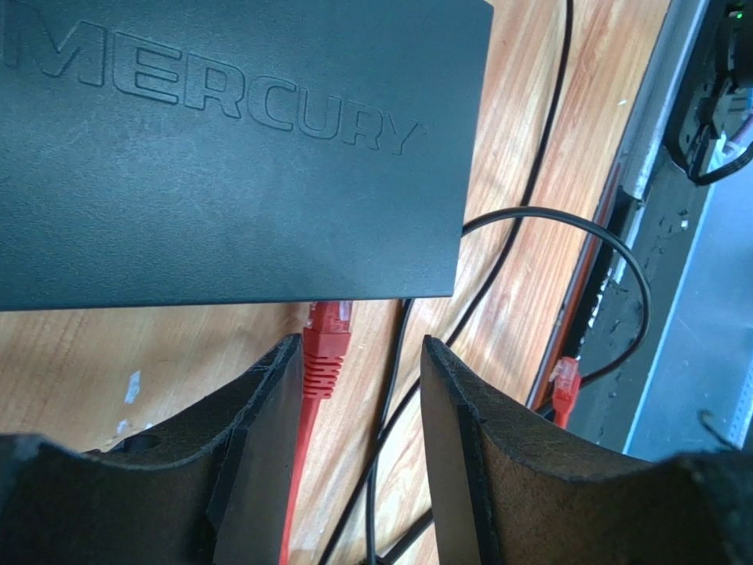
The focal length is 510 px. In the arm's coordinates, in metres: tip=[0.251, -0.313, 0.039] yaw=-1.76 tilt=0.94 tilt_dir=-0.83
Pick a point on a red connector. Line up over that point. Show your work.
Red connector: pixel (327, 328)
Spot straight below the gripper: (331, 341)
Offset right in the image ≈ -0.002 m
Offset up in the image ≈ 0.004 m
Image right, in the arm's axes = (cos(yaw), sin(yaw)) = (cos(-1.76), sin(-1.76)) = (-0.188, -0.982)
Image up, in the arm's axes = (-sin(yaw), cos(yaw)) = (0.982, -0.188)
Move = offset right × image right + offset up × image up = -0.002 × (-0.188, -0.982) + 0.004 × (0.982, -0.188) = (0.004, 0.001) m
New position = tip + move = (0.251, -0.313) + (0.004, 0.001) = (0.255, -0.312) m
Length of the move = √(0.004² + 0.001²) = 0.004 m
Lined up before the move (within 0.02 m)? 0.004 < 0.02, so yes
